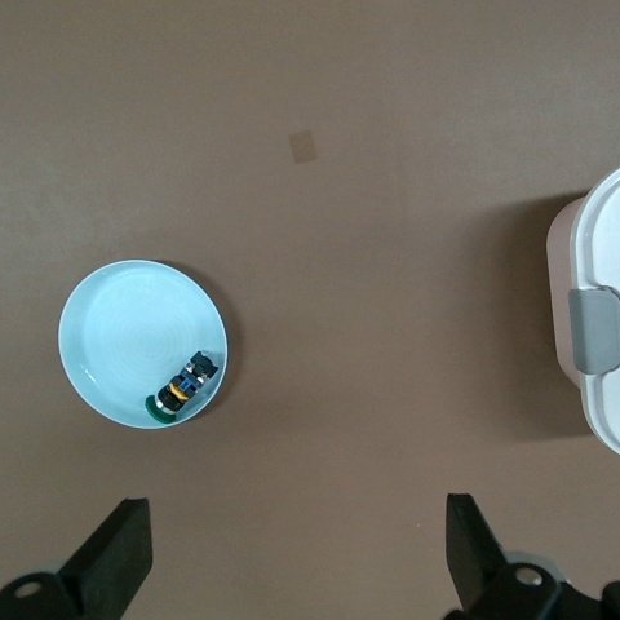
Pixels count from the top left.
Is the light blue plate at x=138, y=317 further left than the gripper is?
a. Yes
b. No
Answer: a
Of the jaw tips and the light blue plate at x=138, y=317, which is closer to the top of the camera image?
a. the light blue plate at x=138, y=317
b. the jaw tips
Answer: a
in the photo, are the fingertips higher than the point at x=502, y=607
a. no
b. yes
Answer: b
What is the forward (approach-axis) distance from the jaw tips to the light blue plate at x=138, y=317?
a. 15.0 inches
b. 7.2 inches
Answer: a
